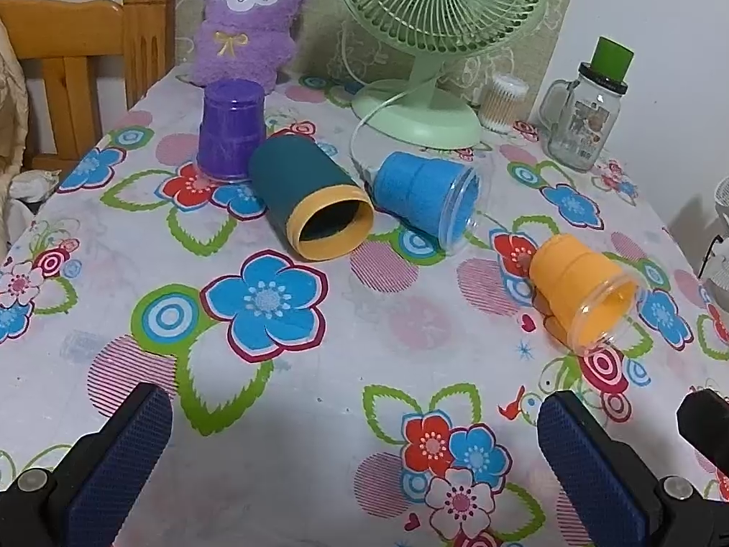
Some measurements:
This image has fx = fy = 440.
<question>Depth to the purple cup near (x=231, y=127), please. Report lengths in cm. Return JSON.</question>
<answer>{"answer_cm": 34.6}</answer>
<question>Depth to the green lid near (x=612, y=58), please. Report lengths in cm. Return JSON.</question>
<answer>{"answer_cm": 44.7}</answer>
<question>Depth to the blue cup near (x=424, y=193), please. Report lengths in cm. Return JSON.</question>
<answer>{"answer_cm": 33.8}</answer>
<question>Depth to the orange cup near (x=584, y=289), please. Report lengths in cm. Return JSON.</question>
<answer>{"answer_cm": 27.7}</answer>
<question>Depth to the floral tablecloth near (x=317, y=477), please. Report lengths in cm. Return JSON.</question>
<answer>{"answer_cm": 21.0}</answer>
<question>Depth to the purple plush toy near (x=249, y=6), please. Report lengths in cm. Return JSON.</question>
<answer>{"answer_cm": 45.7}</answer>
